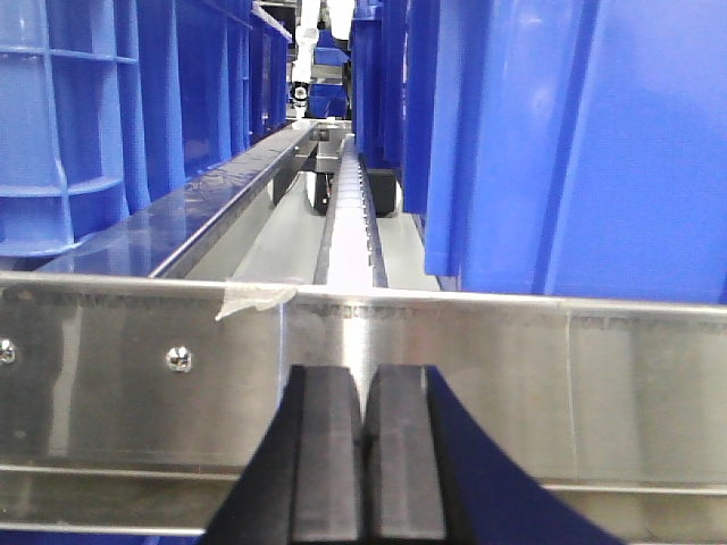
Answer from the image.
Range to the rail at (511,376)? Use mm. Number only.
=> 194
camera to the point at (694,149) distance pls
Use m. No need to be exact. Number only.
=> 0.20
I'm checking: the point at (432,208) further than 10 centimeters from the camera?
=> yes
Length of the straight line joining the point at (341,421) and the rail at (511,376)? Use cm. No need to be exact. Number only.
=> 12
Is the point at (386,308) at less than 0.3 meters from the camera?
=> yes
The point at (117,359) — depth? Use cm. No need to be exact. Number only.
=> 17
